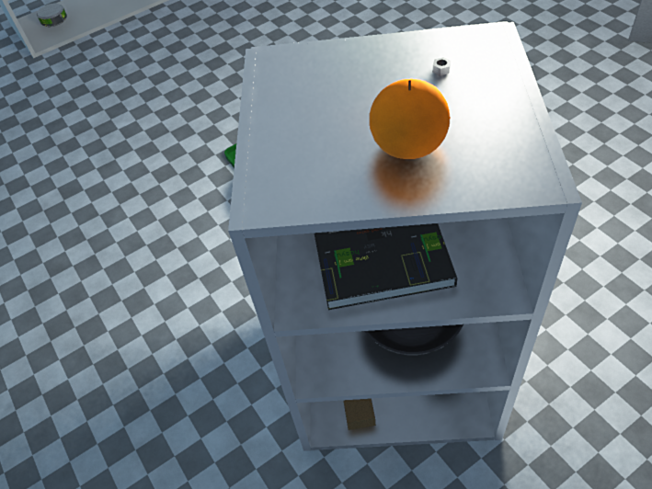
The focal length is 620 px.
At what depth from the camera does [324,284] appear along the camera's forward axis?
751 mm

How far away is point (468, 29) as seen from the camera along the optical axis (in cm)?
75.2

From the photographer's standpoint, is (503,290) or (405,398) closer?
(503,290)

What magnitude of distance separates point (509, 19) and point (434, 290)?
4.186 ft

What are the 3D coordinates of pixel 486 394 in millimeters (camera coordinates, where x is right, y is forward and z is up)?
(273, 1067, -257)

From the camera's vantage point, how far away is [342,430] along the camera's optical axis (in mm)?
1052

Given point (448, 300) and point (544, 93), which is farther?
point (544, 93)

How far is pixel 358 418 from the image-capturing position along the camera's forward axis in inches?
40.57

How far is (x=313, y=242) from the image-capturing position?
0.817 metres

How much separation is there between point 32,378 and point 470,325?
0.825m

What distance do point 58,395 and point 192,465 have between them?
306 millimetres

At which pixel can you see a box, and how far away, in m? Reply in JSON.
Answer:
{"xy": [359, 414], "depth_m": 1.035}

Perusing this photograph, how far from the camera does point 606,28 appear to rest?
1.686m

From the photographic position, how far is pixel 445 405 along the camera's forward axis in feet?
3.483

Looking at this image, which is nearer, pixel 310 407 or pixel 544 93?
pixel 310 407

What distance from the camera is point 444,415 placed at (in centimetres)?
105.1

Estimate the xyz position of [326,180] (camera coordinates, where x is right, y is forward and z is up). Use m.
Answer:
(0.001, 0.618, 0.064)

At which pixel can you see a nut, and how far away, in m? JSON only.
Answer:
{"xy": [441, 66], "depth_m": 0.696}

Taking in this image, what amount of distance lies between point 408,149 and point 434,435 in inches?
24.04
